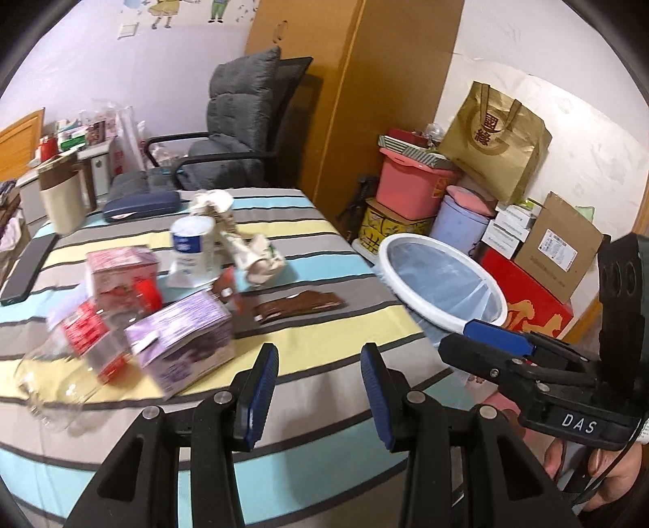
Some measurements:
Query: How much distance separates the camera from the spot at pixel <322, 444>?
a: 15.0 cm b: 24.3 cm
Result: a
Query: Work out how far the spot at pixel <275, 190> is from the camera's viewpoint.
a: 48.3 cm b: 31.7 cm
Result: a
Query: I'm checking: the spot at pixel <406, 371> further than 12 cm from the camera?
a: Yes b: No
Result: a
